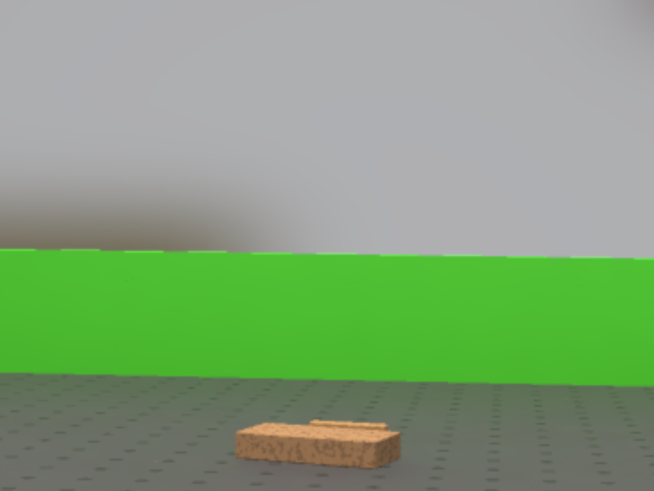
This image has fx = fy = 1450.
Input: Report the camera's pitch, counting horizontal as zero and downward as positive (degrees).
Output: approx. 1 deg
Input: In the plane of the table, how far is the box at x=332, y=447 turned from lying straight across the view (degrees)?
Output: approx. 23 deg
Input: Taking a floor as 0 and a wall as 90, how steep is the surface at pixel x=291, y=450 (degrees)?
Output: approx. 90 deg
